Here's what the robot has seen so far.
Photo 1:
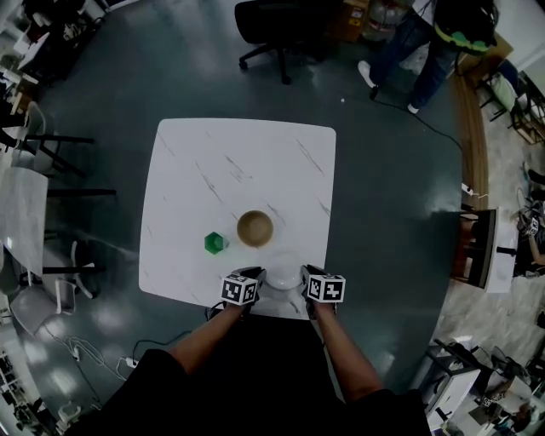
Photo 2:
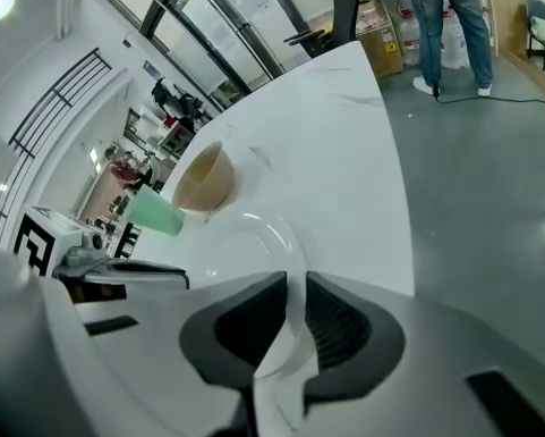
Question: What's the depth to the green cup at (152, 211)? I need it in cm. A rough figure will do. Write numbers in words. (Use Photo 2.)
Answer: twenty-seven centimetres

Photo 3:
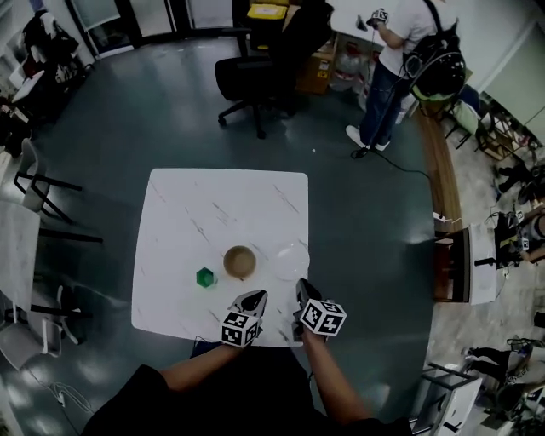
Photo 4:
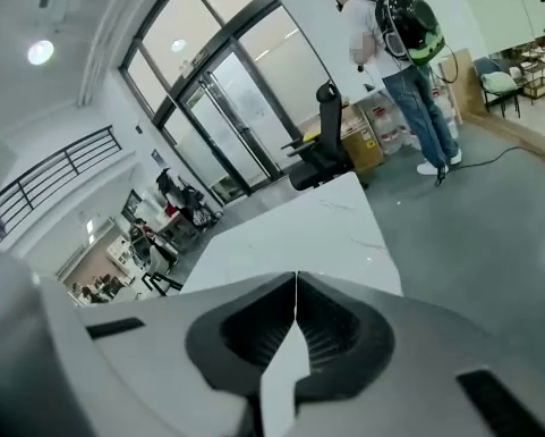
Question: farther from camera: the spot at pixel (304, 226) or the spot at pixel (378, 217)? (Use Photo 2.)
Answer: the spot at pixel (304, 226)

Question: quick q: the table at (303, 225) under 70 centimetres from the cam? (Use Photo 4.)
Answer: yes

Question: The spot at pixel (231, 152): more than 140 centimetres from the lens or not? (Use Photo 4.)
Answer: yes

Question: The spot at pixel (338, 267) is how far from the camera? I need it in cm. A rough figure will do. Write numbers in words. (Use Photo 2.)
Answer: eleven centimetres

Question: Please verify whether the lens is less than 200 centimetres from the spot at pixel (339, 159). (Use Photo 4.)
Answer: yes

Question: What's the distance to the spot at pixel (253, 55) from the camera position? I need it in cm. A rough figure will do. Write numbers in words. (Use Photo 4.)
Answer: one hundred ninety-four centimetres

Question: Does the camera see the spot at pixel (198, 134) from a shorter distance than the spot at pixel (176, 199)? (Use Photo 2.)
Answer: no

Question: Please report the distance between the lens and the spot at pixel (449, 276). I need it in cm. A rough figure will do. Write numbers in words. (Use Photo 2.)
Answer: fifty-two centimetres

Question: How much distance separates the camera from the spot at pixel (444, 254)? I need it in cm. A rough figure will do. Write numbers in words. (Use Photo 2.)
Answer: fifty-five centimetres

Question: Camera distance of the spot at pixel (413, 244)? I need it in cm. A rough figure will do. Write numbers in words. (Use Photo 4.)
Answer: eighty-nine centimetres

